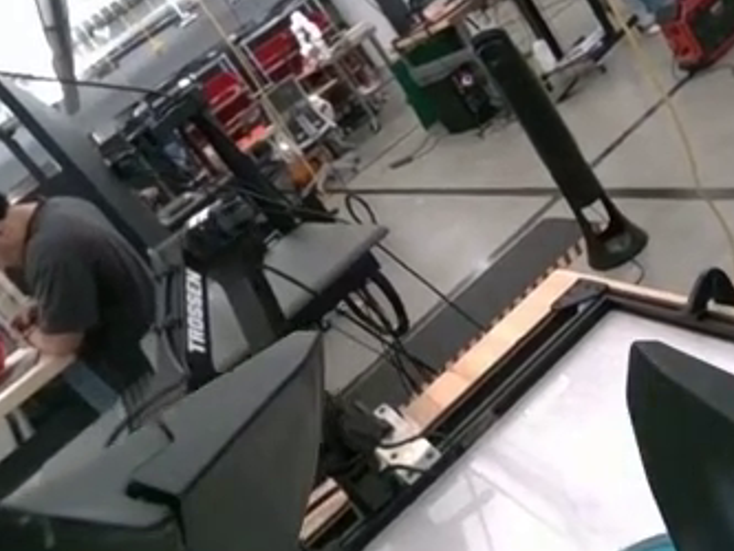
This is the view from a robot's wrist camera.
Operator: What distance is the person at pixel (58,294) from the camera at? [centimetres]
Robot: around 189 centimetres
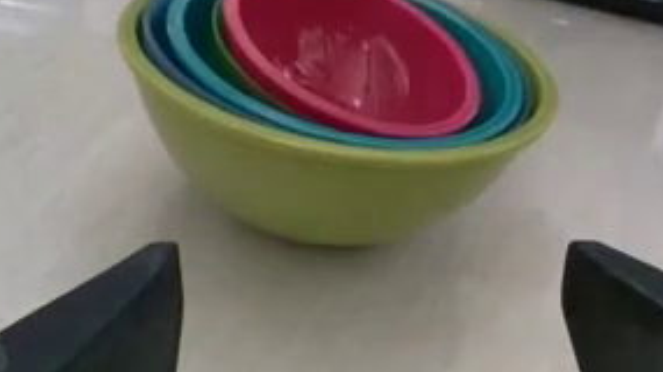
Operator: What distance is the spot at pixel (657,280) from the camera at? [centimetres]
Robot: around 9 centimetres
